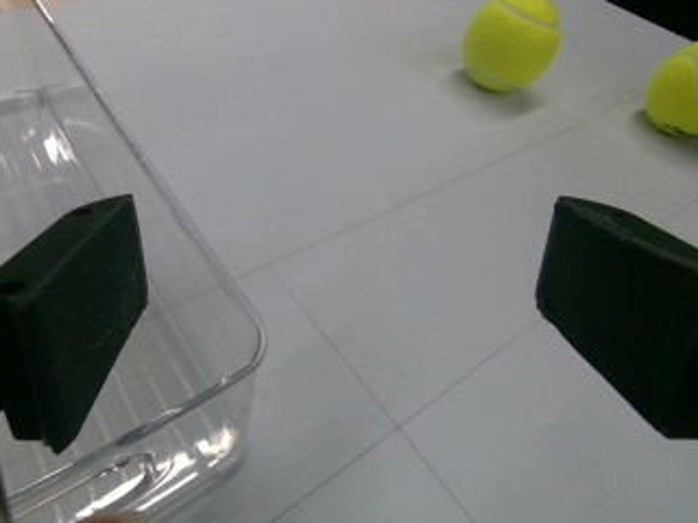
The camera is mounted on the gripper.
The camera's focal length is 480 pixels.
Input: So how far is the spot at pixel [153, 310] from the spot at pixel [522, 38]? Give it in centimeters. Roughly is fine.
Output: 29 centimeters
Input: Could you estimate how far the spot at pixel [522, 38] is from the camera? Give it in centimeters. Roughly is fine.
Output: 33 centimeters
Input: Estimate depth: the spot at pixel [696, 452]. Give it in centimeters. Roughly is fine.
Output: 20 centimeters
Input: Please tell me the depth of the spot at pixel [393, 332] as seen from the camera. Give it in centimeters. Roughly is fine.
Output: 21 centimeters
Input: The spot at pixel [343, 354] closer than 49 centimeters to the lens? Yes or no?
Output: yes
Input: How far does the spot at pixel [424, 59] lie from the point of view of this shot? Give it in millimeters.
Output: 389 millimeters
